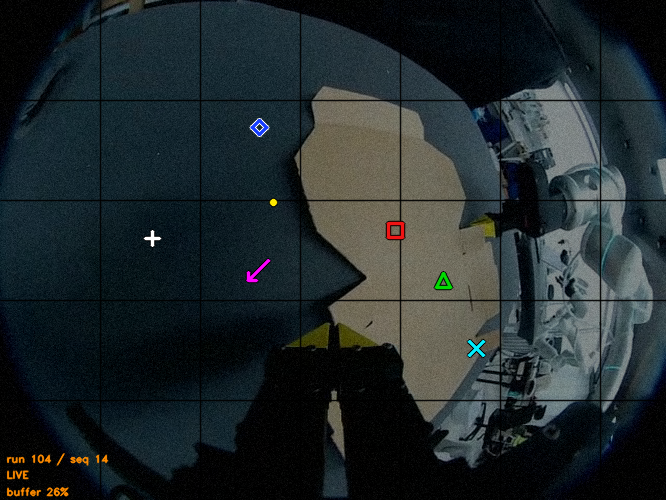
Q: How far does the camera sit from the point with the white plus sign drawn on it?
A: 9.6 cm
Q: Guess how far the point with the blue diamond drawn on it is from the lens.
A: 14.4 cm
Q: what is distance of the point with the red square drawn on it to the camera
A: 20.0 cm
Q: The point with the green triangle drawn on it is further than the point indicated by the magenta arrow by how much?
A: 11.2 cm
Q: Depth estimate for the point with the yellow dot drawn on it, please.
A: 14.2 cm
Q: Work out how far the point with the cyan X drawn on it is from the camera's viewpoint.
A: 27.2 cm
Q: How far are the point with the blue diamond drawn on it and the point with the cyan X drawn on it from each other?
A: 40.4 cm
